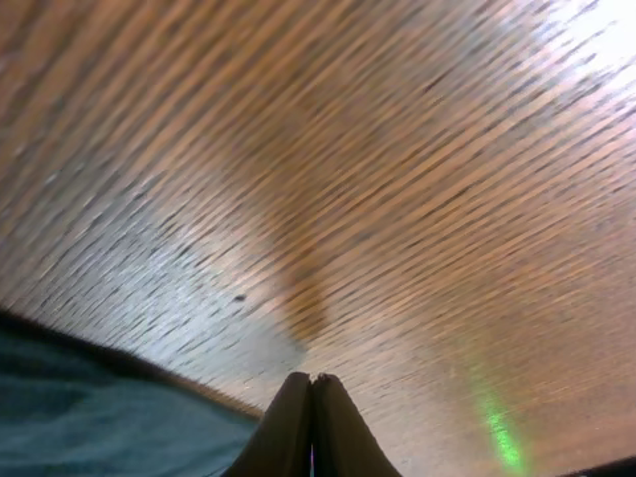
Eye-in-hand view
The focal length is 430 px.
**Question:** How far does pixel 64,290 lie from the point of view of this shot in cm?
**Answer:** 7.2 cm

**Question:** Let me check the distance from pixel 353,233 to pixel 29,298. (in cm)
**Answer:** 5.6 cm

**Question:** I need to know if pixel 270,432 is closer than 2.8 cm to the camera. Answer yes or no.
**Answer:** No

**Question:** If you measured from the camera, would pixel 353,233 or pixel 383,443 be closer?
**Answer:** Pixel 353,233

